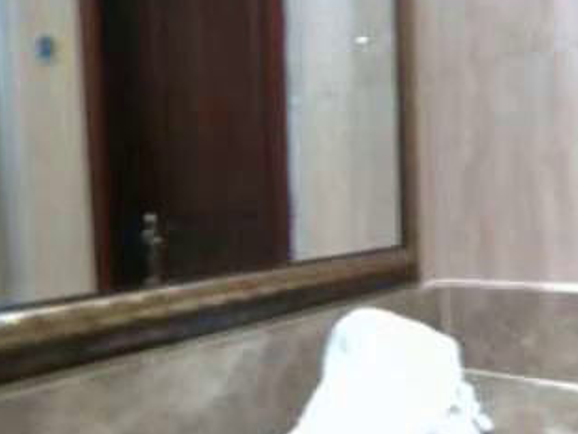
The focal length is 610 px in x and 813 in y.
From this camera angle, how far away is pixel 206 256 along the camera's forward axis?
1552 millimetres

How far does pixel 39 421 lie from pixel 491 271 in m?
0.676

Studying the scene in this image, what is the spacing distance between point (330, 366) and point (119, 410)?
9.21 inches

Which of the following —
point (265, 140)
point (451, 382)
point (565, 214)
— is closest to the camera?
point (451, 382)

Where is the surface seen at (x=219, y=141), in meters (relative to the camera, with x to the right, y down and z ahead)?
(-0.154, -0.134, 1.525)

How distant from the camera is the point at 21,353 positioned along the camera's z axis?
535mm

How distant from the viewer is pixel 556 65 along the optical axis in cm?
88.2

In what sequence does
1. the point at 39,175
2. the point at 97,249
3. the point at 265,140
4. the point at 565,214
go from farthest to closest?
the point at 39,175 → the point at 97,249 → the point at 265,140 → the point at 565,214

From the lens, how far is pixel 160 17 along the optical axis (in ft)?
5.495

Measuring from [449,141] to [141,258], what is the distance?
99.1 cm

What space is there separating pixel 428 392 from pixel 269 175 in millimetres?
744

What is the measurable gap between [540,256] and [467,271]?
0.131m

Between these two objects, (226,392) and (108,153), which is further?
(108,153)

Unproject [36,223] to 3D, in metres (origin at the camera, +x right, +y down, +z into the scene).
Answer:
(-0.729, 0.020, 1.979)

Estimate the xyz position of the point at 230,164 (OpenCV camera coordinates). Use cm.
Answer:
(-12.6, -9.3, 149.6)

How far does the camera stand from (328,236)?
1.181m

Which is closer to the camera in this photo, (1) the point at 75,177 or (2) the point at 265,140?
(2) the point at 265,140

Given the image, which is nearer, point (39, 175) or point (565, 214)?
point (565, 214)

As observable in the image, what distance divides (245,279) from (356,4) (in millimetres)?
614

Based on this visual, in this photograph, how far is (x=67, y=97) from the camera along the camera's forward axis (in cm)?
185.2

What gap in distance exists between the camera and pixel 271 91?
1292 millimetres

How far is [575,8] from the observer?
2.832ft

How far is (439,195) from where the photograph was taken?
3.349ft
